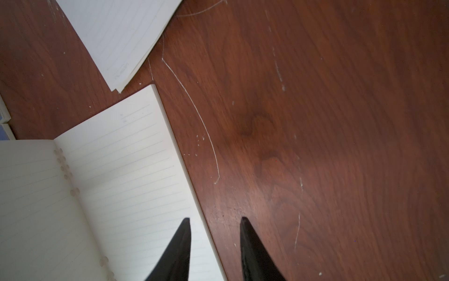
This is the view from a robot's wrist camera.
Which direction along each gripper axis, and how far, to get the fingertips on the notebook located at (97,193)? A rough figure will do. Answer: left: 14 centimeters, then down: 5 centimeters, then forward: 7 centimeters
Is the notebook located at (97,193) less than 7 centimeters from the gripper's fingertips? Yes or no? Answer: no
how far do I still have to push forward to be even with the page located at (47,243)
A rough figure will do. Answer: 3 centimeters
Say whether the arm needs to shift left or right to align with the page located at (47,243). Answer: left
